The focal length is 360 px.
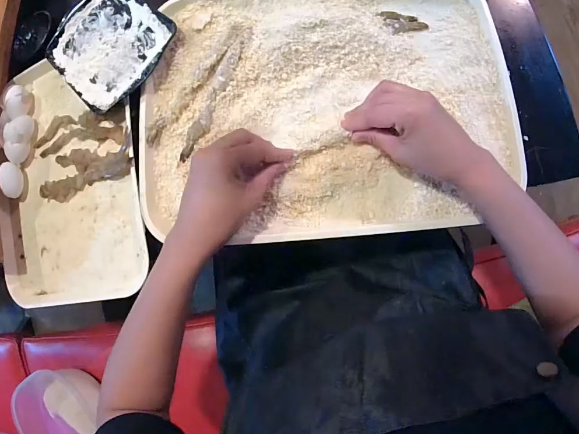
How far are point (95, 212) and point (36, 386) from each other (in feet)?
1.622

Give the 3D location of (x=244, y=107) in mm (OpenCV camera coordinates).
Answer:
(-48, -116, 362)

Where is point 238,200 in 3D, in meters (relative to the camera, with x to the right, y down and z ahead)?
(-0.044, -0.014, 0.305)

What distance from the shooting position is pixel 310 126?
358 millimetres

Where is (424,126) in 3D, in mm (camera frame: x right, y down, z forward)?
(114, -77, 281)

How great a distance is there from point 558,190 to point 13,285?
154.7 cm

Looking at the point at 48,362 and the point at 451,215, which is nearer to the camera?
the point at 451,215

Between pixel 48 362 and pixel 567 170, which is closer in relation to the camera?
pixel 567 170

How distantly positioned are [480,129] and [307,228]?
0.216 meters

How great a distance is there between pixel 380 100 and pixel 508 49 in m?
0.216

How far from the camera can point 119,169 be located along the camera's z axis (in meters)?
0.373

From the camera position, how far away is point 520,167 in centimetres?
31.8

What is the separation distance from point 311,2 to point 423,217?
26.3 cm

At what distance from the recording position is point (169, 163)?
377 mm

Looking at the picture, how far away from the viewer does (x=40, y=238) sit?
1.324 feet

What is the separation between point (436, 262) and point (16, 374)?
986mm

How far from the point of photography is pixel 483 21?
1.083 ft

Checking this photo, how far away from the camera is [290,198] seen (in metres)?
0.350

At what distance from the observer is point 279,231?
350mm

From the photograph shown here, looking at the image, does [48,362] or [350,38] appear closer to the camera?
[350,38]

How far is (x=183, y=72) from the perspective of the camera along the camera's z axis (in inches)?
14.74
